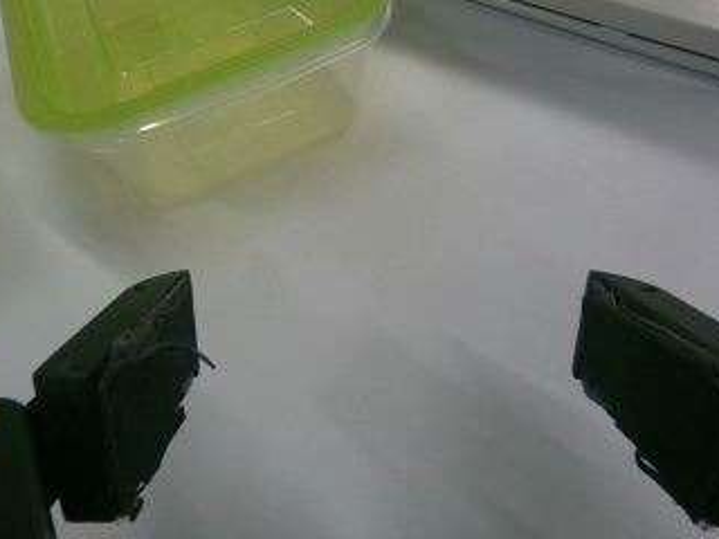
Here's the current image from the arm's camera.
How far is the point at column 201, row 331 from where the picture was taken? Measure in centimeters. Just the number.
14.4
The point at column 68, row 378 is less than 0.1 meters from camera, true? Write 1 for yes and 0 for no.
1
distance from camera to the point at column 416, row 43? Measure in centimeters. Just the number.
20.0
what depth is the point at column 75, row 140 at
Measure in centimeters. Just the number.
12.0
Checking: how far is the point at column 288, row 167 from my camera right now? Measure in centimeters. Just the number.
17.3
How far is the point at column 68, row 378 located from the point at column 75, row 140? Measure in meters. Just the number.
0.083
